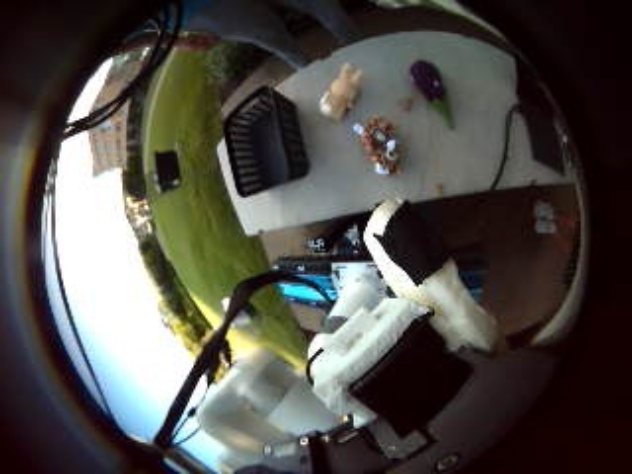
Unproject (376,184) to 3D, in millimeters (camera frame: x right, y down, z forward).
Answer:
(195, -155, 443)

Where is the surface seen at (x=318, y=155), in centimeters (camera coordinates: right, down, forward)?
(1.5, -27.7, 49.1)

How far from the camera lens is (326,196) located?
540 millimetres

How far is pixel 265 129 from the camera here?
0.545m

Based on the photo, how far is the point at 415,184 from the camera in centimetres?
38.5

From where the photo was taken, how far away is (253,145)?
60.0 centimetres

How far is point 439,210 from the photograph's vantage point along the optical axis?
728mm

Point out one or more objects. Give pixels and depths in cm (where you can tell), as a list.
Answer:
- white table (465, 149)
- tan plush toy (342, 89)
- black basket (263, 139): 56.7 cm
- purple eggplant toy (427, 83)
- small brown many-coloured toy (376, 143): 34.1 cm

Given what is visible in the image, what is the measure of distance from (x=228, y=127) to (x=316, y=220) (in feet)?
1.818

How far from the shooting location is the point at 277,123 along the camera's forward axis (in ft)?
1.210

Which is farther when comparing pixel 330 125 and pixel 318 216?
pixel 318 216

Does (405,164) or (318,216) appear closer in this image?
(405,164)

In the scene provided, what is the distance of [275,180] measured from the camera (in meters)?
0.615

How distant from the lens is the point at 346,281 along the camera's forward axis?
0.356m

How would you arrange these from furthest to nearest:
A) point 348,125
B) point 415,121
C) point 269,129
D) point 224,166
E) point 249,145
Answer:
point 224,166 > point 249,145 > point 269,129 > point 348,125 > point 415,121

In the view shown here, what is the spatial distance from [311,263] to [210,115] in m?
2.327

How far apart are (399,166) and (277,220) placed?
0.555 m

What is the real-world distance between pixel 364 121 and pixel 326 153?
0.534 ft
